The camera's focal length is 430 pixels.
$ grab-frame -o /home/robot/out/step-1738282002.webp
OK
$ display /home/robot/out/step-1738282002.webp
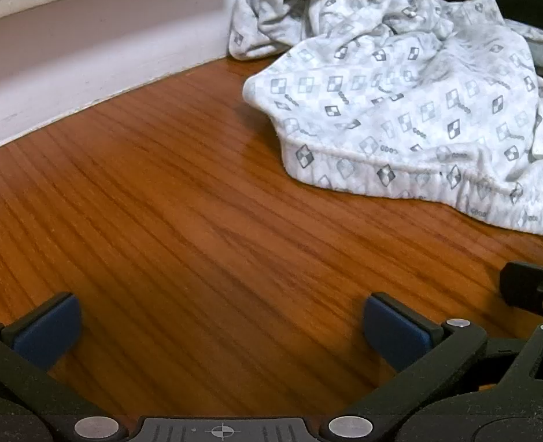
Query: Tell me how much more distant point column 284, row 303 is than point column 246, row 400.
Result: 3.2 cm
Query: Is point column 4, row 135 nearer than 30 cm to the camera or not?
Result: yes
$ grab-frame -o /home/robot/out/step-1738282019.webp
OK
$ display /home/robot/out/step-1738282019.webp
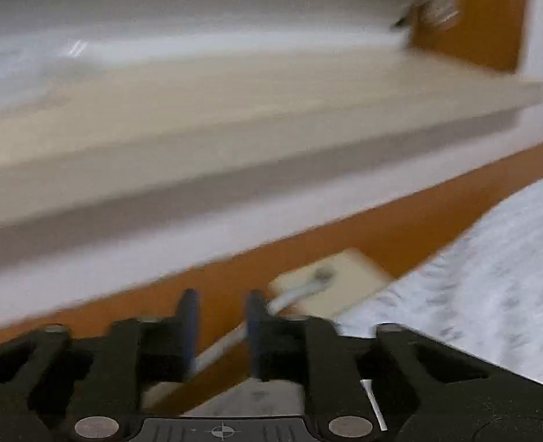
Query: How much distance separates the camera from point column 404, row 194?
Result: 38.6 cm
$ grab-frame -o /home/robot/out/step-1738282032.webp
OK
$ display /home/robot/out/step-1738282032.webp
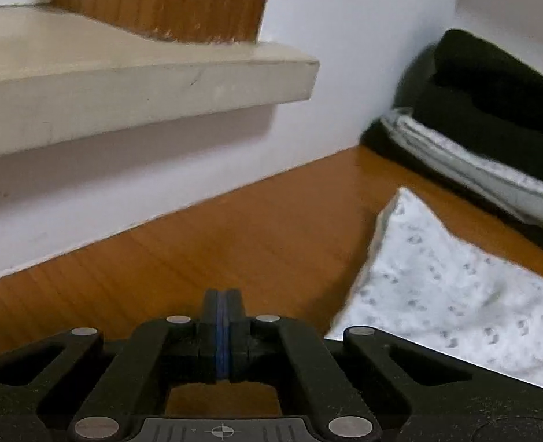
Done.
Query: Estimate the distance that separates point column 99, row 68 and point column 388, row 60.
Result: 42.4 cm
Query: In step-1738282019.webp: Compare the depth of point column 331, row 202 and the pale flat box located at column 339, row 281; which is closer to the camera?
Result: the pale flat box located at column 339, row 281
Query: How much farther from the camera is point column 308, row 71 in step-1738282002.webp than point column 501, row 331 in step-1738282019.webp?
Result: 3.9 cm
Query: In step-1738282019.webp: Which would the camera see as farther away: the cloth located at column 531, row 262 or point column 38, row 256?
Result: the cloth located at column 531, row 262
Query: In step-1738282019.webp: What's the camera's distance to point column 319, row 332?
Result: 10.3 cm
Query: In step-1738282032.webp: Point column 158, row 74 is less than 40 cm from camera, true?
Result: yes
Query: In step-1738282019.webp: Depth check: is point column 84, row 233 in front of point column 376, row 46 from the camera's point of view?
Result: yes
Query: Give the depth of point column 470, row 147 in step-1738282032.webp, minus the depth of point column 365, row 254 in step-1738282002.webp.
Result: 29.0 cm
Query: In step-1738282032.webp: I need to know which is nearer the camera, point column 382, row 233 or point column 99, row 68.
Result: point column 99, row 68
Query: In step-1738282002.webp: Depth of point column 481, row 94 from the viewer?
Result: 22.6 cm
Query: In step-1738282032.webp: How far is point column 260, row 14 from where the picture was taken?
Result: 22.5 cm
